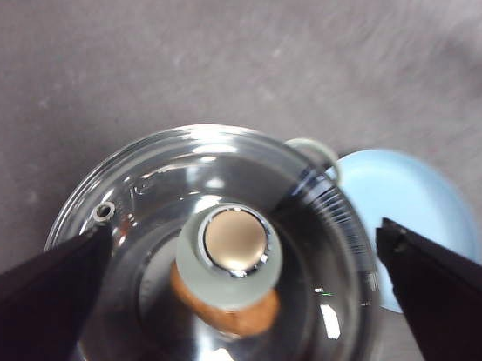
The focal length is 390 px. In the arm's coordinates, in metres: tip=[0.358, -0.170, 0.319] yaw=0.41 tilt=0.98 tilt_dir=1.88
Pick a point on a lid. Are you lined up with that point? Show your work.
Lid: at (242, 261)
Going straight down, the gripper lands at: (201, 353)
Offset right in the picture ≈ 0.014 m
Offset up in the picture ≈ 0.031 m
Picture right, in the arm's axes = (cos(yaw), sin(yaw)) = (cos(0.41), sin(0.41)) = (0.917, 0.399)
Picture up, in the arm's axes = (-sin(yaw), cos(yaw)) = (-0.399, 0.917)
Move = offset right · picture right + offset up · picture up = 0.014 · (0.917, 0.399) + 0.031 · (-0.399, 0.917) = (0.000, 0.034) m
Goal = tip + move = (0.358, -0.170) + (0.000, 0.034) = (0.358, -0.136) m
Length of the move = √(0.000² + 0.034²) = 0.034 m
Lined up (within 0.02 m)? 0.034 ≥ 0.02, so no
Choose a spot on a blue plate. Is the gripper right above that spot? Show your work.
Blue plate: at (385, 183)
Going straight down, the gripper lands at: (201, 353)
Offset right in the picture ≈ 0.226 m
Offset up in the picture ≈ 0.207 m
Picture right, in the arm's axes = (cos(yaw), sin(yaw)) = (cos(0.41), sin(0.41)) = (0.917, 0.399)
Picture up, in the arm's axes = (-sin(yaw), cos(yaw)) = (-0.399, 0.917)
Move = offset right · picture right + offset up · picture up = 0.226 · (0.917, 0.399) + 0.207 · (-0.399, 0.917) = (0.125, 0.280) m
Goal = tip + move = (0.358, -0.170) + (0.125, 0.280) = (0.483, 0.110) m
Length of the move = √(0.125² + 0.280²) = 0.307 m
Lined up (within 0.02 m)? 0.307 ≥ 0.02, so no
